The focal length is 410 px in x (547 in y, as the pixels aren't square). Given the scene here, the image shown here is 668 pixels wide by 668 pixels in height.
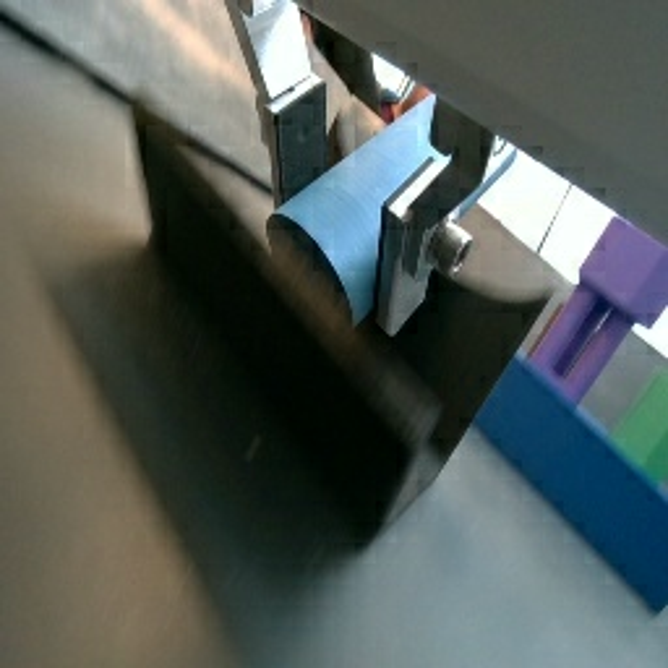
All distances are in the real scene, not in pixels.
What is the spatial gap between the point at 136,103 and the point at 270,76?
4.3 cm

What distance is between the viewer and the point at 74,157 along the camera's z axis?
168 millimetres

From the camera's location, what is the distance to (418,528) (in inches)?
5.41

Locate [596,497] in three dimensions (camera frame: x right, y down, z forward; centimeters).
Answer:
(18.0, 8.2, 26.9)

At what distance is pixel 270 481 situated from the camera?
0.343 feet

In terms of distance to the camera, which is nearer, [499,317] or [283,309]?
[283,309]

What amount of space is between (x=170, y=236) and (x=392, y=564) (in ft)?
0.349

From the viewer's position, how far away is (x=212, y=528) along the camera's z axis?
82 mm

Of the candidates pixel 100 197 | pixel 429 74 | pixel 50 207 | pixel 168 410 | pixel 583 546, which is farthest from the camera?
pixel 583 546

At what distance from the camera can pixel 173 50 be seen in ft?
1.097

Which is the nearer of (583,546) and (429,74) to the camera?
(429,74)

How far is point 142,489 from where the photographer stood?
0.255 feet

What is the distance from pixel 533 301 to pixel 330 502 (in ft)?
0.337

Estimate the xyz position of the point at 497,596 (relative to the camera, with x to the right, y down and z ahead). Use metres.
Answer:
(0.059, 0.068, 0.140)

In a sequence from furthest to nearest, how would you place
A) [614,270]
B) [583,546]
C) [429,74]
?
[614,270] > [583,546] > [429,74]

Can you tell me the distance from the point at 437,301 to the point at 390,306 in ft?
0.191

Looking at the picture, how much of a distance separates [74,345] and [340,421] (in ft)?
0.207

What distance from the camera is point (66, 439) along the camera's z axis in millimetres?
75

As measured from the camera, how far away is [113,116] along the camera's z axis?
0.829 feet

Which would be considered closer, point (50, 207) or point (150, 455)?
point (150, 455)

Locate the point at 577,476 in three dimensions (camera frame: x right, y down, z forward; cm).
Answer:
(17.0, 7.2, 27.3)

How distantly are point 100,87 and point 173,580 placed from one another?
11.67 inches

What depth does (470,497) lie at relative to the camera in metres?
0.191
